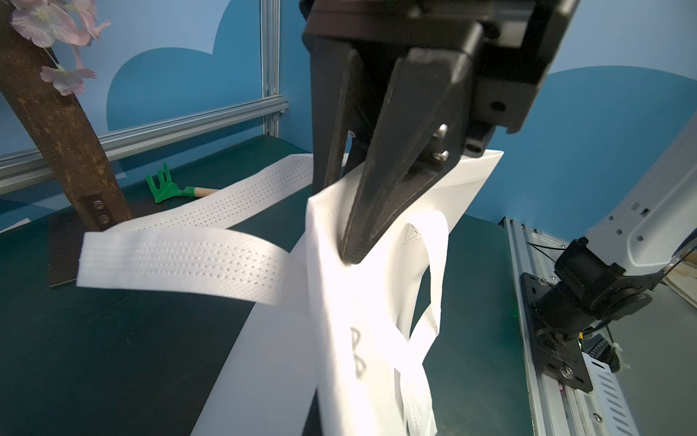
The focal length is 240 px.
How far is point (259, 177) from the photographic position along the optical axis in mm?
140

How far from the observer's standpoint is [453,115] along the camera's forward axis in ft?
0.299

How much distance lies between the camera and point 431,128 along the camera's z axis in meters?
0.085

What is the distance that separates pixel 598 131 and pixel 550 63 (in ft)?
1.981

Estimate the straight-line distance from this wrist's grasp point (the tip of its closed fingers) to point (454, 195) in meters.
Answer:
0.139

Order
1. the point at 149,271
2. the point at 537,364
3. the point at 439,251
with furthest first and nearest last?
the point at 537,364 > the point at 439,251 > the point at 149,271

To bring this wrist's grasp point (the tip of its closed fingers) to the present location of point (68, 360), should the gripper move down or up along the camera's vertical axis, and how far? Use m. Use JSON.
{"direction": "down", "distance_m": 0.063}

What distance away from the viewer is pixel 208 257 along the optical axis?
83 millimetres

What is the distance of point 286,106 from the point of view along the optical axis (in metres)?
0.685

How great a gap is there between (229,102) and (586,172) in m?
0.812

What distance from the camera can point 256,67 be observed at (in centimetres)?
61.5

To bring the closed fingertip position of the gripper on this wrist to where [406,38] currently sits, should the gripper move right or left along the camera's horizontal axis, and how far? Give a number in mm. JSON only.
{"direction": "right", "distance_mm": 22}

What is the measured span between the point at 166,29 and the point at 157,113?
13.6 centimetres

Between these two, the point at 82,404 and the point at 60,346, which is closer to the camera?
the point at 82,404

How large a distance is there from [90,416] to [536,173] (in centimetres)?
78.9

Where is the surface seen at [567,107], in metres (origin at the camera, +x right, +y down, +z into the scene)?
(0.436, -0.233, 0.475)

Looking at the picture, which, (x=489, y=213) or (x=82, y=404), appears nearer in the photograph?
(x=82, y=404)

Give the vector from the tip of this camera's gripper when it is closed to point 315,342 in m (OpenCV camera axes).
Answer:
(-0.009, -0.021, -0.023)

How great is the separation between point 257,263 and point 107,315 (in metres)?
0.307

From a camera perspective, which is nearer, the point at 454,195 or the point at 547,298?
the point at 454,195

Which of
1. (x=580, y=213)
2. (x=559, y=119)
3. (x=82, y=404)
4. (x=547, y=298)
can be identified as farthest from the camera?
(x=580, y=213)

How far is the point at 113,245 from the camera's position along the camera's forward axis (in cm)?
9.1

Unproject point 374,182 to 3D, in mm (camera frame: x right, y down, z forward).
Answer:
(11, -18, 91)

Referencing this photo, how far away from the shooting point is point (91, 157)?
0.901 feet

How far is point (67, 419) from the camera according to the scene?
0.680ft

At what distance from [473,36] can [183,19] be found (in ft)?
1.945

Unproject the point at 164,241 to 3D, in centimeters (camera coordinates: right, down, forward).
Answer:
(-6.5, 0.2, 8.8)
